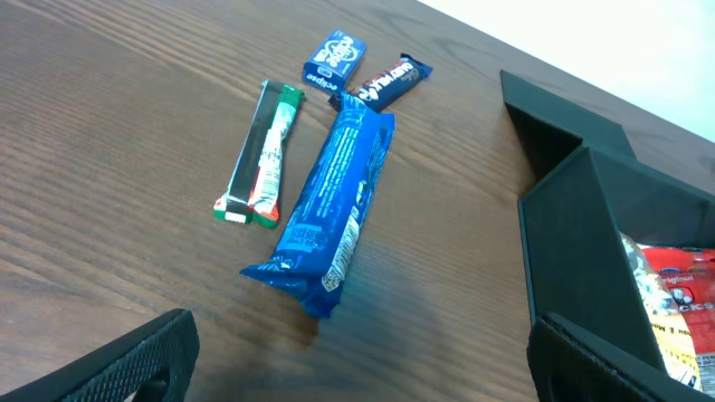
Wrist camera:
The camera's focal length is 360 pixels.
the small blue packet at (329,67) approach-axis distance ahead of gripper: 273 mm
the small blue packet at (329,67) left or right of hand: left
EE-frame vertical error the small blue packet at (329,67): up: 38 mm
forward TCP travel left to the long blue packet at (304,269): 81 mm
sideways offset of the long blue packet at (304,269) from fingertips: left: 28 mm
